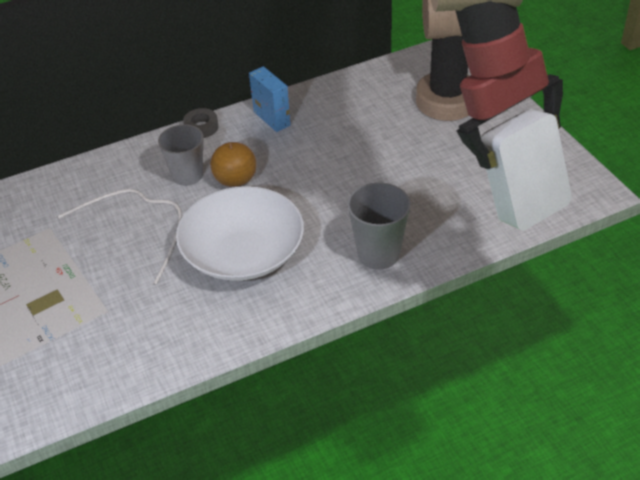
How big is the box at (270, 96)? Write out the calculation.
Physical span ~ 10.0 cm
Endpoints: (267, 70), (274, 130)
Span in pixels = sqrt((274 - 267)**2 + (130 - 70)**2) = 60 px
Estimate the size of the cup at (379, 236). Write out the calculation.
Physical span ~ 12.5 cm
Endpoints: (379, 183), (379, 269)
Span in pixels = 269 - 183 = 86 px
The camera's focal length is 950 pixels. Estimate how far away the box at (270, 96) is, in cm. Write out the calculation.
Depth = focal length * physical span / span in pixels = 950 * 10.0 / 60 = 158.3 cm
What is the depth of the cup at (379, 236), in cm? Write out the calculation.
Depth = focal length * physical span / span in pixels = 950 * 12.5 / 86 = 138.1 cm
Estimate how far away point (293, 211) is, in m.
1.412
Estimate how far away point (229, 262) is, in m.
1.395
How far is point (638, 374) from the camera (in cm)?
204.9
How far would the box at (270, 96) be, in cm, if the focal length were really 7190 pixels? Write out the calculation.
Depth = focal length * physical span / span in pixels = 7190 * 10.0 / 60 = 1198.3 cm
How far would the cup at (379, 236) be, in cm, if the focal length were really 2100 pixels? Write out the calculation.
Depth = focal length * physical span / span in pixels = 2100 * 12.5 / 86 = 305.2 cm
